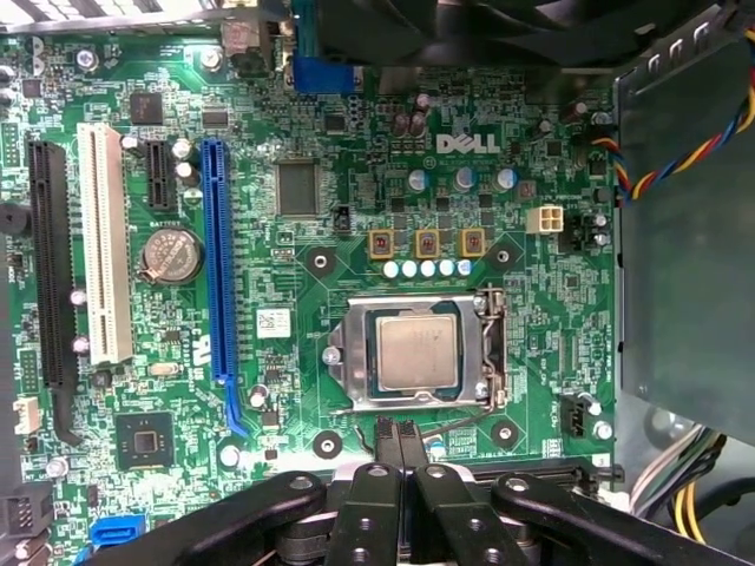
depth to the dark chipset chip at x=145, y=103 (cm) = 17.8
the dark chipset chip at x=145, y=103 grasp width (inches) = 0.5
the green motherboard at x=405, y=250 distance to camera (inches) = 7.5
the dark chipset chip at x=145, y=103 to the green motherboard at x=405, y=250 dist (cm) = 11.6
